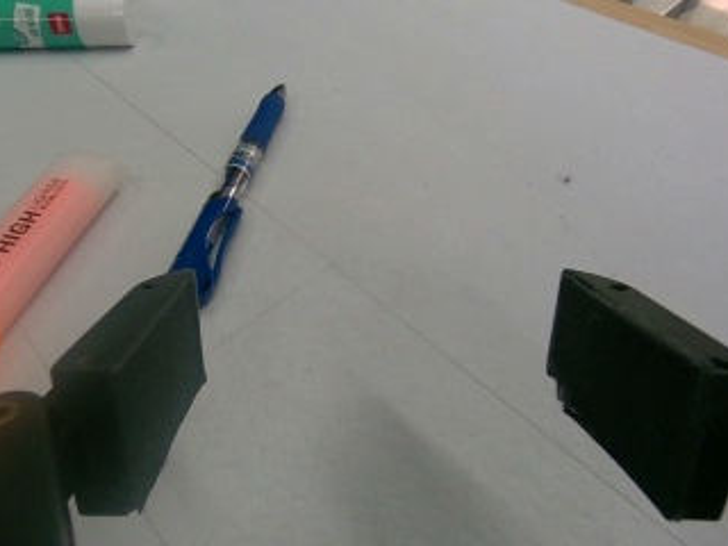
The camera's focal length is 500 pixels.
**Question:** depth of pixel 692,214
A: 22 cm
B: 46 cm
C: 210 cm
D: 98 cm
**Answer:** A

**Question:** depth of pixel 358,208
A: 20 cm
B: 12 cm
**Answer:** A

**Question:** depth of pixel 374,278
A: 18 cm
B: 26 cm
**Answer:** A

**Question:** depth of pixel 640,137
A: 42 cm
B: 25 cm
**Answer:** B

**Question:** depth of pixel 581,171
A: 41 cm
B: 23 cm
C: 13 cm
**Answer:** B

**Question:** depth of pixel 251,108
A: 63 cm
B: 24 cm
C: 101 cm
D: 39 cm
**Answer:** B

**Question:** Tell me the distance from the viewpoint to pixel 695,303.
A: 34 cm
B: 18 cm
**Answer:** B

